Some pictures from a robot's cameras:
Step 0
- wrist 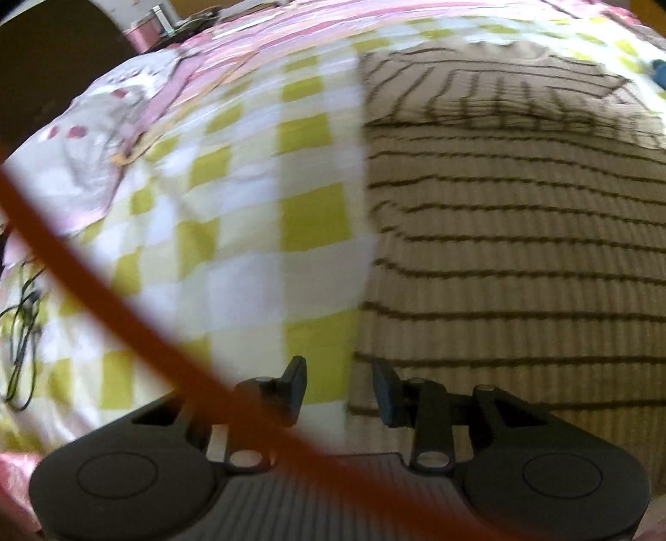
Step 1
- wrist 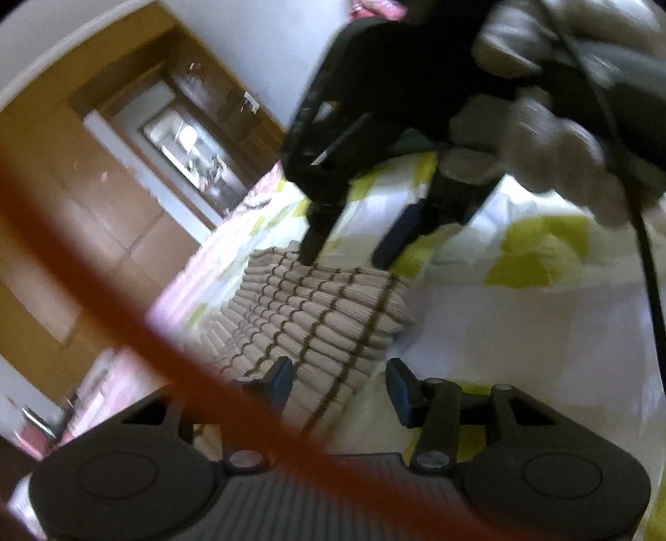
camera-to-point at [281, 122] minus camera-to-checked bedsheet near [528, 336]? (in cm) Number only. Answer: 231.1
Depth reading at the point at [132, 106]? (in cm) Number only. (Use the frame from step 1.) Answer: 252.9
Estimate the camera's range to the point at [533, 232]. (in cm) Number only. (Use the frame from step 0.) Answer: 18.2
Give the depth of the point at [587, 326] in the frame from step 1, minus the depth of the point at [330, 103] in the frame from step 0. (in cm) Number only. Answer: -21.8
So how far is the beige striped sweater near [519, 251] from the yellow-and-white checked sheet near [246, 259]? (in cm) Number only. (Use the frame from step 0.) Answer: 19.9
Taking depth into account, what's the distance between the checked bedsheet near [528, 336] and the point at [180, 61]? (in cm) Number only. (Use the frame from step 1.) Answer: 329.2
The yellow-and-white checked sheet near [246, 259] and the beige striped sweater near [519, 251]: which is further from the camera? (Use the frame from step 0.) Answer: yellow-and-white checked sheet
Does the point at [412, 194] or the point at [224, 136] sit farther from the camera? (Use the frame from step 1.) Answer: point at [224, 136]
